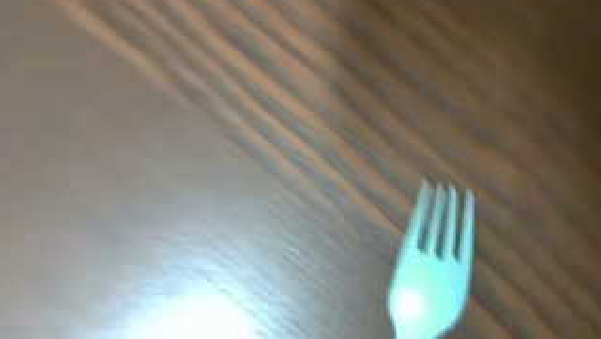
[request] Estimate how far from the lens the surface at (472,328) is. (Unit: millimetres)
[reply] 219
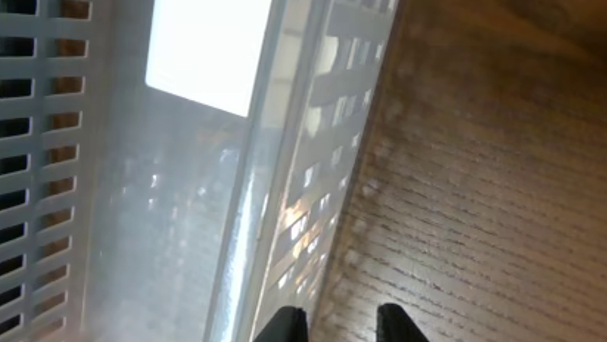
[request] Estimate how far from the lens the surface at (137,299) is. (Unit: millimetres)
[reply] 210
